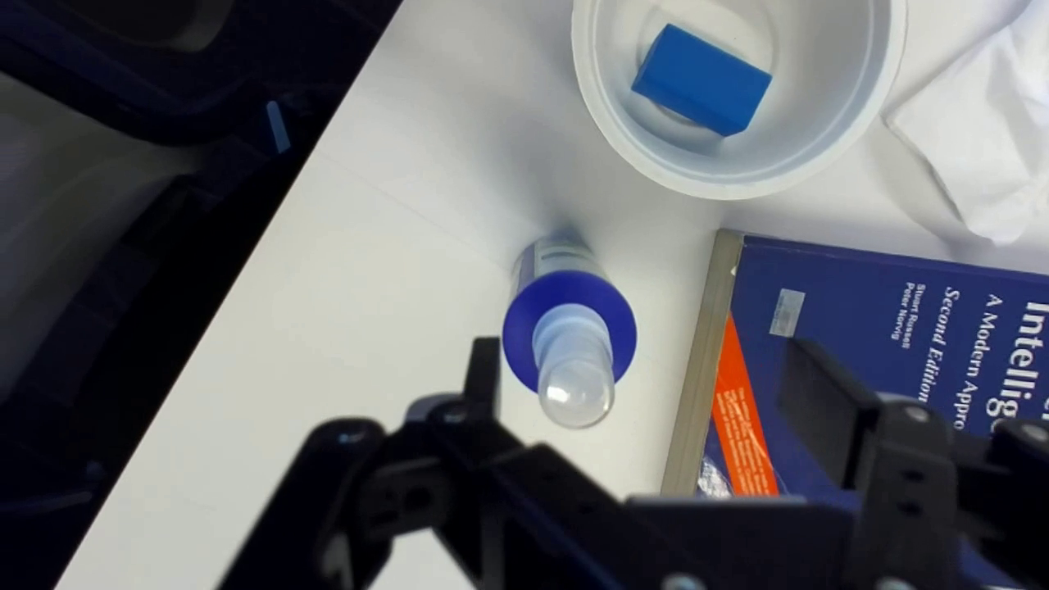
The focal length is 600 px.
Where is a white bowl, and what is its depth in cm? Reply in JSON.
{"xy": [729, 183], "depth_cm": 30.1}
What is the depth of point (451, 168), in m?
0.361
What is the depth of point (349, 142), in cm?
35.8
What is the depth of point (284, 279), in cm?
37.3
